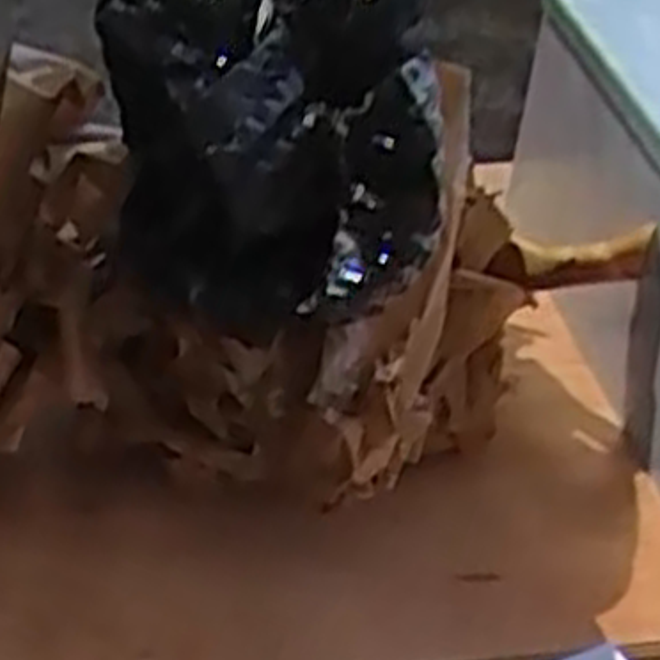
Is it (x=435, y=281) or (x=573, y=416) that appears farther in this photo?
(x=573, y=416)

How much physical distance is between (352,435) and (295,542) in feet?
0.506

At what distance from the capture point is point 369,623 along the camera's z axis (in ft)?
2.710

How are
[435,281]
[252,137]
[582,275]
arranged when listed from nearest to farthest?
1. [252,137]
2. [435,281]
3. [582,275]

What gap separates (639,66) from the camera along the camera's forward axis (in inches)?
39.86

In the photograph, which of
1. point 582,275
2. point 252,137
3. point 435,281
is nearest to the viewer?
point 252,137

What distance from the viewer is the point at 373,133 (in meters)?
0.737

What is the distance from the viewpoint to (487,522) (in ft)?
2.897

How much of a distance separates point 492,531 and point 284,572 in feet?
0.443

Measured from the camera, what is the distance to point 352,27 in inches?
33.34

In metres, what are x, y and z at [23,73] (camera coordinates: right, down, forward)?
(-0.193, -0.161, 0.861)

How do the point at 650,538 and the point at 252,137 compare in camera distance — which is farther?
the point at 650,538

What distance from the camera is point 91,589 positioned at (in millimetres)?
847

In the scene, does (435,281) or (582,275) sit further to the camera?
(582,275)

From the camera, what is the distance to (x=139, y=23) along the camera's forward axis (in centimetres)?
78.4

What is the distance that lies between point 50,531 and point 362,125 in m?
0.342

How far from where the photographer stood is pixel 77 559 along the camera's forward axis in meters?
0.864

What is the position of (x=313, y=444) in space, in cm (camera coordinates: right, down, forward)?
(-0.9, 6.5, 77.4)

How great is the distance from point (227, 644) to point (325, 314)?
0.700 feet

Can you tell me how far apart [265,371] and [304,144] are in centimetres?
13.5

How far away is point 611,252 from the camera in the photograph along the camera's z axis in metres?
0.913

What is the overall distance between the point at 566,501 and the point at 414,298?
186 mm

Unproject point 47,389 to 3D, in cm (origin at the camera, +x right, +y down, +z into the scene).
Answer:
(-17.6, 3.6, 83.3)
